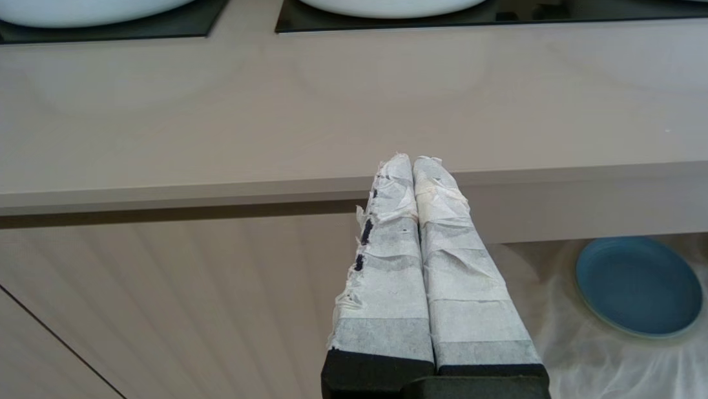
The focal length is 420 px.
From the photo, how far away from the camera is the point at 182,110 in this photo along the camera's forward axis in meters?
0.42

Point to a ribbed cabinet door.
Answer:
[156, 306]

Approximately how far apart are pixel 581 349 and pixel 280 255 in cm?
55.6

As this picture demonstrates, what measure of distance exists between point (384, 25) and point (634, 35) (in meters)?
0.31

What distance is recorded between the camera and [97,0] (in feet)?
1.77

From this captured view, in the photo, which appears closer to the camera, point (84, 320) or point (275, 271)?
point (275, 271)

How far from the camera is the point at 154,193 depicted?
1.115 ft

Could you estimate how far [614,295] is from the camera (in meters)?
0.71

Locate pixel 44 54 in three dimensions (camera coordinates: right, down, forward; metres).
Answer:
(-0.373, -0.175, 0.526)

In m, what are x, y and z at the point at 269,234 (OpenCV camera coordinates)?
(-0.073, 0.030, 0.372)

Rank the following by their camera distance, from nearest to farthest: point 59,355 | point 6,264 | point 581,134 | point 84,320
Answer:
point 581,134, point 6,264, point 84,320, point 59,355

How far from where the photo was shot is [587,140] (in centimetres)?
35.0

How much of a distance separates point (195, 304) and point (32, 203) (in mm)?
169

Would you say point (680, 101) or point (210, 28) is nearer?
point (680, 101)

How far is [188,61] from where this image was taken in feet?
1.62

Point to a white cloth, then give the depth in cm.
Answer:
(608, 365), 65.3 cm

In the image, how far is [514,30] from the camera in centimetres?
51.8

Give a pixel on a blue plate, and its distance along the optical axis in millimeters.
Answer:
(638,285), 718 millimeters

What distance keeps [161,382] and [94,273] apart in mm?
236

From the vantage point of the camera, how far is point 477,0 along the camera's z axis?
0.55 meters
